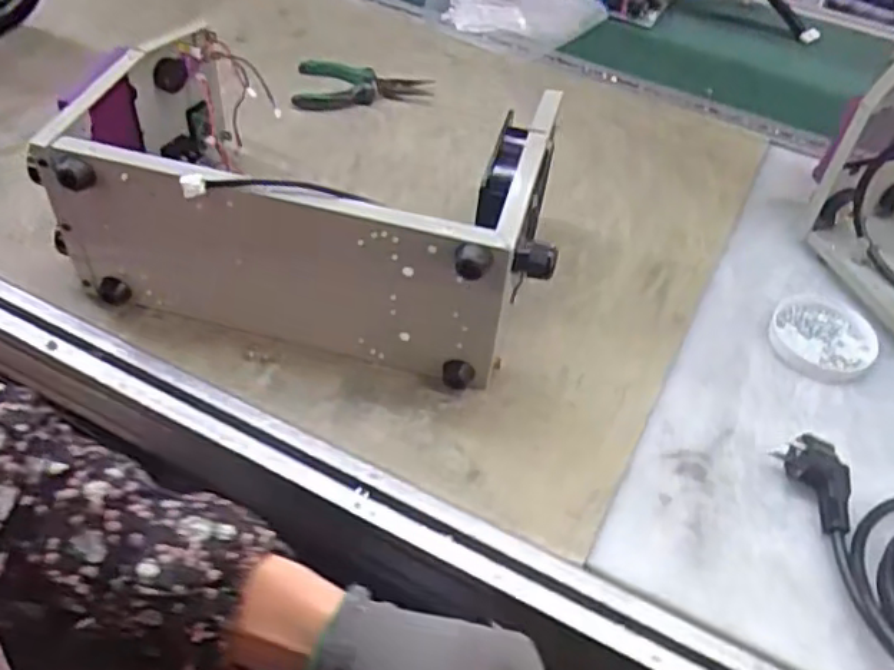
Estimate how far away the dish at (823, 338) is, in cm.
70.2
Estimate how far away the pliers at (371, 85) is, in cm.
88.7
